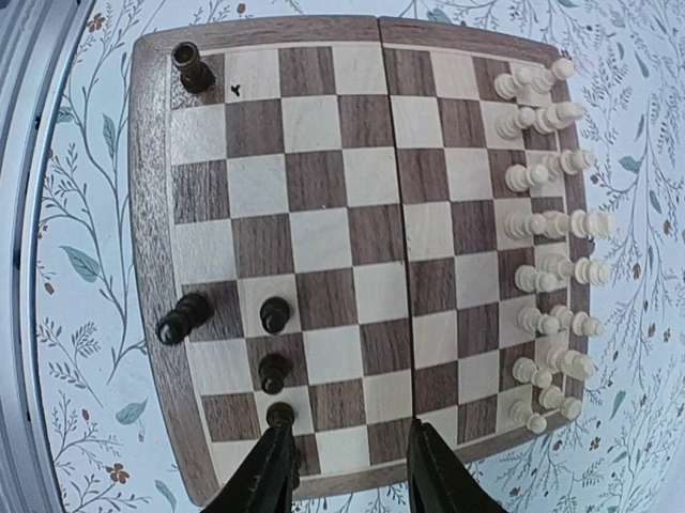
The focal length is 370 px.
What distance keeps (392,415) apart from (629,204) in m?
0.275

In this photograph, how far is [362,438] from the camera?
0.636 feet

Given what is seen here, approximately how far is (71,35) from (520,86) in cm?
30.4

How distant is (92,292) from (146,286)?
0.054 metres

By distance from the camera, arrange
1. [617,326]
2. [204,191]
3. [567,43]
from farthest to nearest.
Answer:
[617,326] > [567,43] > [204,191]

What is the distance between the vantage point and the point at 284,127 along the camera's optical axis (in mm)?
178

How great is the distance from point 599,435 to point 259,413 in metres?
0.322

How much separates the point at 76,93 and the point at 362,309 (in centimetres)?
22.6

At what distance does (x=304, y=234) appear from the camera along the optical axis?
0.183 metres

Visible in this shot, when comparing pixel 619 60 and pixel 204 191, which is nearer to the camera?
pixel 204 191

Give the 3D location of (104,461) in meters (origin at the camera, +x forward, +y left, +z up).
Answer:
(0.189, 0.168, -0.145)

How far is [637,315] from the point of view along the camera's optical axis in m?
0.266

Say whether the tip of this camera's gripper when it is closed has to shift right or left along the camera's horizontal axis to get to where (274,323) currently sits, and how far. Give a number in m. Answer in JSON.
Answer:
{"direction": "left", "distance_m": 0.035}

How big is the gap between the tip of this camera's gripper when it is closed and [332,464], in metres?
0.122

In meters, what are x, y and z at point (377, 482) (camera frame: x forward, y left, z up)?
(0.197, -0.020, -0.143)

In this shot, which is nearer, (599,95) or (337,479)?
(337,479)

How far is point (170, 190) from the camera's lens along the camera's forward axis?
6.69 inches

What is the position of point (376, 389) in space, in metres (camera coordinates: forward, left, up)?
(0.193, -0.018, -0.075)

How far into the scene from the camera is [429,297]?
0.644 ft

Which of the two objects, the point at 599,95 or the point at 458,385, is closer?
the point at 458,385

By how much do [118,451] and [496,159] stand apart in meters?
0.311

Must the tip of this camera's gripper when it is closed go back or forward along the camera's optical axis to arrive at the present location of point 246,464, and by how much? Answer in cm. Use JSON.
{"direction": "back", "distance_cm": 2.2}

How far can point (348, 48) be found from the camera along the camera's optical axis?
0.596ft

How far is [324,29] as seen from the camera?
0.179 metres

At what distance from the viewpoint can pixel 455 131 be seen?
7.68 inches

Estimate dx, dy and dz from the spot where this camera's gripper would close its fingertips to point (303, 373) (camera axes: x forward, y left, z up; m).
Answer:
(0.093, 0.023, -0.011)

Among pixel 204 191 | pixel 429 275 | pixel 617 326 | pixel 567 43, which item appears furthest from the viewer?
pixel 617 326
